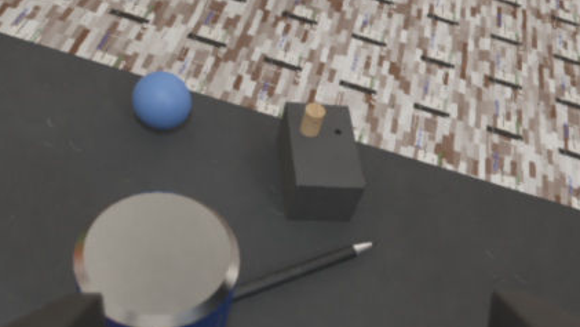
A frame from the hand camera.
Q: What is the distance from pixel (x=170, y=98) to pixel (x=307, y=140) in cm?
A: 9.6 centimeters
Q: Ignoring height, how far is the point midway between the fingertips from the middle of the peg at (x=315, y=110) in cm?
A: 24.1 centimeters
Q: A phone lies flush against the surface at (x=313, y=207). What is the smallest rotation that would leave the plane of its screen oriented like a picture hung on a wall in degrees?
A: 0 degrees
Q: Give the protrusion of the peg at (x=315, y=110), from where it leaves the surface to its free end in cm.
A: 1.9 centimeters
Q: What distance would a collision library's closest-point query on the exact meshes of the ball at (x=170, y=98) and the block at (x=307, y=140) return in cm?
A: 6.4 centimeters
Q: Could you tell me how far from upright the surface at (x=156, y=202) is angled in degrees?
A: 90 degrees
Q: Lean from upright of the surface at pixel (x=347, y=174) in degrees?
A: 90 degrees
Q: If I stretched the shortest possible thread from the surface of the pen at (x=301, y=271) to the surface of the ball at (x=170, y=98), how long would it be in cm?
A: 12.6 centimeters
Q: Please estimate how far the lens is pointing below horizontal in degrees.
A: 49 degrees
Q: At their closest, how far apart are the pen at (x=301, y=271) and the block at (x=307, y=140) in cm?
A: 2.1 centimeters
